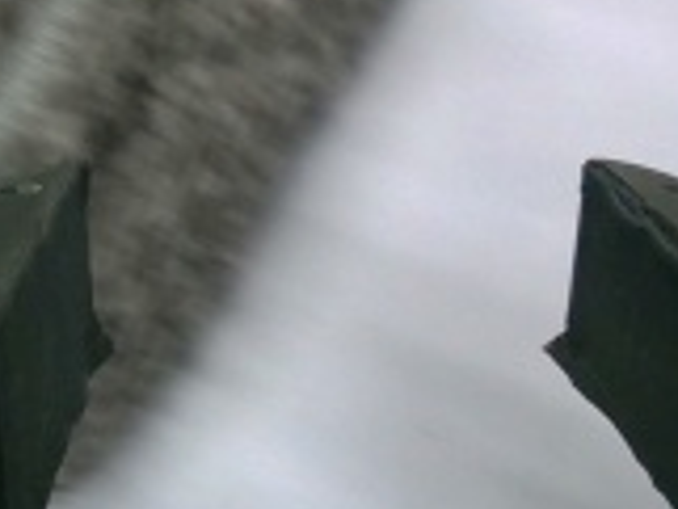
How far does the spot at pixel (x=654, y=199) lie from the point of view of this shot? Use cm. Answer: 9.2cm.
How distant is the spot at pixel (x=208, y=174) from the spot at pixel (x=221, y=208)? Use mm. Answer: 7mm.
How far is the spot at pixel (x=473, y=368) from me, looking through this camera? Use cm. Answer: 15.2cm.
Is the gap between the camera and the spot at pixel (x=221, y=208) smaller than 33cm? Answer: Yes.
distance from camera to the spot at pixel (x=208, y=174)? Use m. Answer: 0.166m.
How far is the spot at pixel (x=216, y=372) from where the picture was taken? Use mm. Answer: 160mm.
